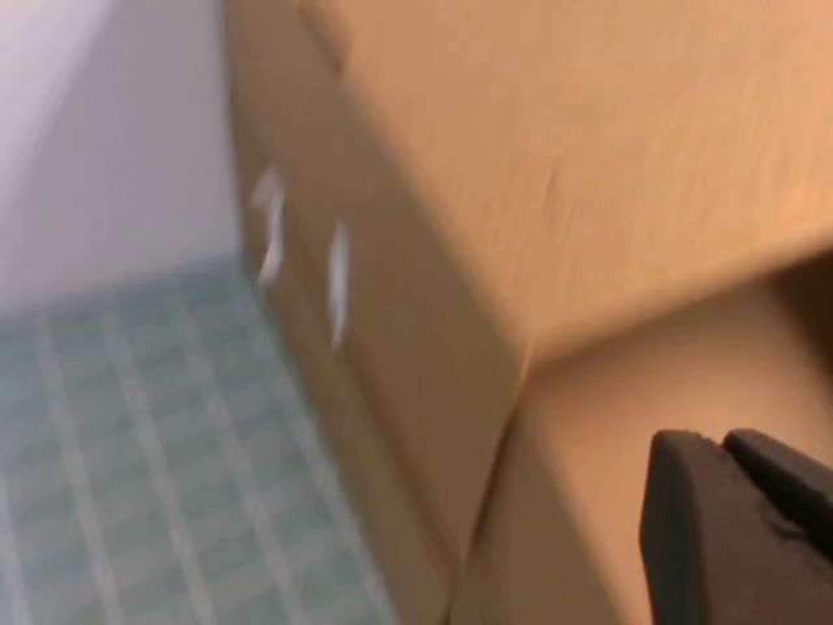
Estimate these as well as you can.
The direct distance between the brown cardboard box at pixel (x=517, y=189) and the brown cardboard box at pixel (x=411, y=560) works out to 8.3 inches.
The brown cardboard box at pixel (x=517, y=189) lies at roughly 11.5 inches from the camera.
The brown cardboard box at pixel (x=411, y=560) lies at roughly 16.1 inches from the camera.
